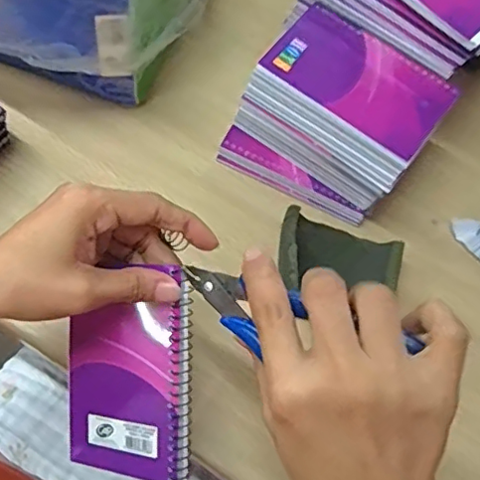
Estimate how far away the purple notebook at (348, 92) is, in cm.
41.6
